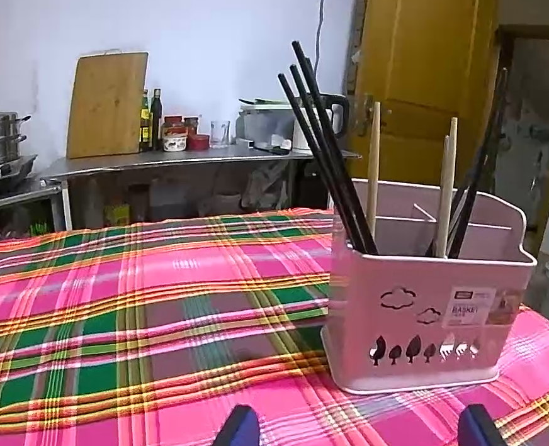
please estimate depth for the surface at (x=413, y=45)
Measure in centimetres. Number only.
157.0
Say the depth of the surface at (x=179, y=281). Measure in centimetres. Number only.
41.7
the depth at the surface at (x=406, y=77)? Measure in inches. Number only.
63.4
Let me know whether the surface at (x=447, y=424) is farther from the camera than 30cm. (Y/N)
N.
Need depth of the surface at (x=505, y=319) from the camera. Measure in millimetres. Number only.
251
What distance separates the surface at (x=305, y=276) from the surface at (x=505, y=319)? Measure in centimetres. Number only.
24.4
